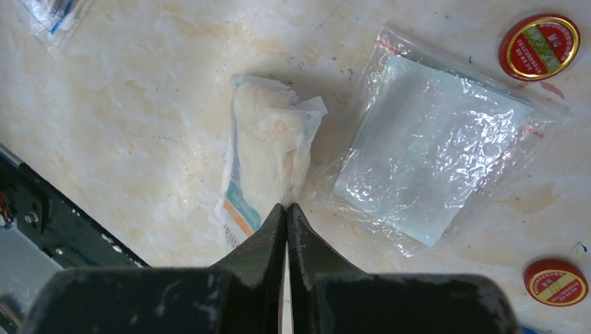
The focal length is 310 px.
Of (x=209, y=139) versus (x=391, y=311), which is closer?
(x=391, y=311)

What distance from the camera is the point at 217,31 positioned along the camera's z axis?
0.600ft

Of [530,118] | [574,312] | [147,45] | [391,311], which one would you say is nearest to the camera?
[391,311]

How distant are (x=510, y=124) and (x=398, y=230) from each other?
8.4 centimetres

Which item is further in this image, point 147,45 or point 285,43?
point 147,45

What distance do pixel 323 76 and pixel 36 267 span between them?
1.617ft

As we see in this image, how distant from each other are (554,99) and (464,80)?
3.7 centimetres

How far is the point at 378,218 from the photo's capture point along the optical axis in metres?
0.192

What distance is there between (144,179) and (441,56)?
0.794 ft

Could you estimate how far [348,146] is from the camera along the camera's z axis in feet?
0.590

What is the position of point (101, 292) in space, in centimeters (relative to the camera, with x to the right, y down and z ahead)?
(-2.0, 1.3, 3.2)

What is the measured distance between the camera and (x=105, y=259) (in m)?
0.346

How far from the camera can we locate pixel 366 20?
149mm

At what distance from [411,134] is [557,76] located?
0.063 m

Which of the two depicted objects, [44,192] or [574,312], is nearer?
[574,312]

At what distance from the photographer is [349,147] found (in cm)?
18.0

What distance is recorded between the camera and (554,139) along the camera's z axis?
13.9cm

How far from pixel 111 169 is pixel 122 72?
0.098 metres

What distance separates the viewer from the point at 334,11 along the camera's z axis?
0.153 metres

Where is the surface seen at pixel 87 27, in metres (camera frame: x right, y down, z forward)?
(-0.150, -0.101, 0.221)

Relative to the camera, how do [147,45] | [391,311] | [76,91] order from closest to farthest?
1. [391,311]
2. [147,45]
3. [76,91]

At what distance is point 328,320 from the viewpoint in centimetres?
3.1

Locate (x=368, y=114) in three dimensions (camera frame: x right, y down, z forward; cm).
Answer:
(3.9, -2.8, 16.8)
